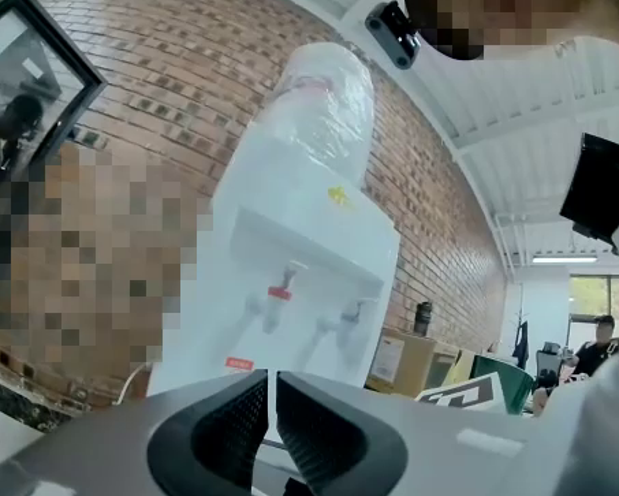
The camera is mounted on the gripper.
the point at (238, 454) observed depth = 2.4 in.
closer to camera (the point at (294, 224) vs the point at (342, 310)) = The point at (294, 224).
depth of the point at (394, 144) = 45.4 in.
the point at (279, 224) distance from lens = 8.6 in.
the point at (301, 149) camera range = 12.8 in.
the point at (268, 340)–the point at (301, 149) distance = 11.4 in.
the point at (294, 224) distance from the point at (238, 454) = 8.0 in.
